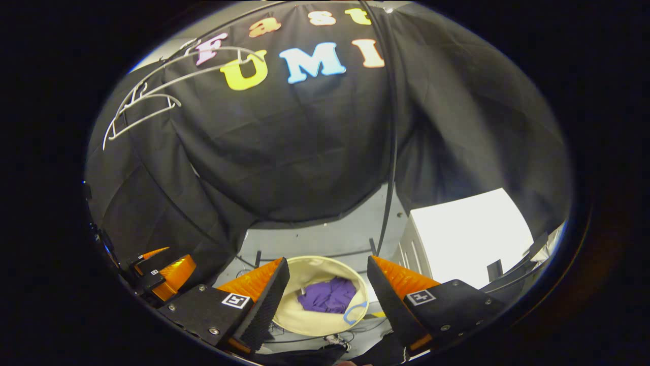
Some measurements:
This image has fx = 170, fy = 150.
From the viewpoint of this photo, pixel column 298, row 169 is 43.7 in away.
The estimated depth of pixel column 378, row 154 from the camera is 45.7 in.
Comparing pixel column 216, row 99 with pixel column 429, row 237, the object at greater depth is pixel column 216, row 99.
As far as I can tell, pixel column 431, row 143 is 32.4 in from the camera.
